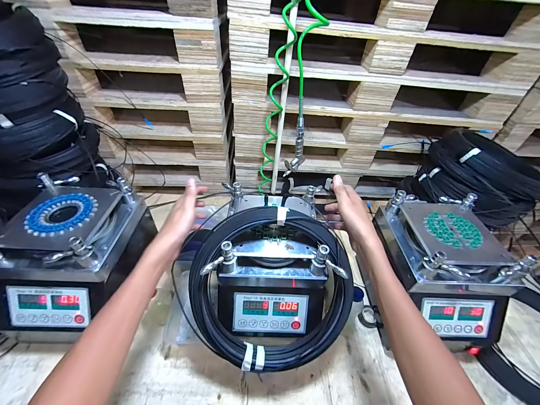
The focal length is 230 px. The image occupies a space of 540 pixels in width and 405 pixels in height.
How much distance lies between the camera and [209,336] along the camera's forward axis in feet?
1.380

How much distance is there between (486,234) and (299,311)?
43.6cm

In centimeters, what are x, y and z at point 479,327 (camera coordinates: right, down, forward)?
(45.0, 26.7, 49.2)

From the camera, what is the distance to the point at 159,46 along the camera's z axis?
3.853 ft

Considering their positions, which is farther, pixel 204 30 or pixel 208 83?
pixel 208 83

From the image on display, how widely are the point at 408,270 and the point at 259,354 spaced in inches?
13.71

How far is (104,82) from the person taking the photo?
0.889m

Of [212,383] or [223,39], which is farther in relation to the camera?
[223,39]

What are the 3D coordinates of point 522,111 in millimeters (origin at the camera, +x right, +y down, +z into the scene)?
(915, -329, 830)

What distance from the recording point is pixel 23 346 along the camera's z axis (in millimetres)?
528

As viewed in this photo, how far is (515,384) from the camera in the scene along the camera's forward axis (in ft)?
1.724

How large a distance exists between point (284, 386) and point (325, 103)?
843 mm

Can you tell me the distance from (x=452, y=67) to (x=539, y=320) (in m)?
1.111

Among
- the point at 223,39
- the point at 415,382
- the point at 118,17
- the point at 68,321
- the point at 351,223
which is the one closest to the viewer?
the point at 415,382

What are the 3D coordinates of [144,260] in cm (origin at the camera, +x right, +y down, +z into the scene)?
(-18.8, 8.7, 34.6)

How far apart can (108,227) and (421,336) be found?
0.601 metres

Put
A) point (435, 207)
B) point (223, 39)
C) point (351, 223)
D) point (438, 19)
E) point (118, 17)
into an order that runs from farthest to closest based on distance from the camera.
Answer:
point (438, 19), point (223, 39), point (118, 17), point (435, 207), point (351, 223)

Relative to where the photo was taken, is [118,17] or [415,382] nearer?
[415,382]

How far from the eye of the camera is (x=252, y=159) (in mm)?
962

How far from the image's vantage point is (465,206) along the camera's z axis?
0.560m

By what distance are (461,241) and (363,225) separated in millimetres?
260

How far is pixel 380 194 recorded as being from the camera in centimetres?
111.1

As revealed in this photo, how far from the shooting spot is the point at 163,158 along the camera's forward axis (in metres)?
1.017
